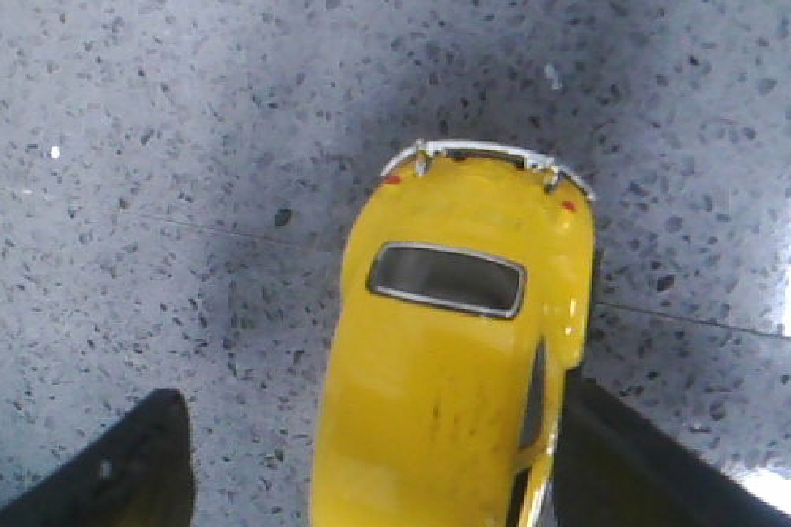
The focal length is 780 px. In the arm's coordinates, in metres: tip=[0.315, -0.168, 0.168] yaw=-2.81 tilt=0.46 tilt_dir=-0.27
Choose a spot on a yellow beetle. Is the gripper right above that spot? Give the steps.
Yellow beetle: pixel (448, 417)
Where the gripper would land: (382, 461)
Gap right in the picture ≈ 0.009 m
Gap up in the picture ≈ 0.008 m
Picture right, in the arm's axes = (cos(yaw), sin(yaw)) = (cos(-2.81), sin(-2.81)) = (-0.946, -0.326)
Picture up, in the arm's axes = (-sin(yaw), cos(yaw)) = (0.326, -0.946)
Move = gap right * picture right + gap up * picture up = 0.009 * (-0.946, -0.326) + 0.008 * (0.326, -0.946) = (-0.006, -0.011) m
New position = tip + move = (0.315, -0.168) + (-0.006, -0.011) = (0.309, -0.179) m
Length of the move = sqrt((-0.006)^2 + (-0.011)^2) = 0.013 m
Lined up (within 0.02 m)? 0.013 < 0.02, so yes
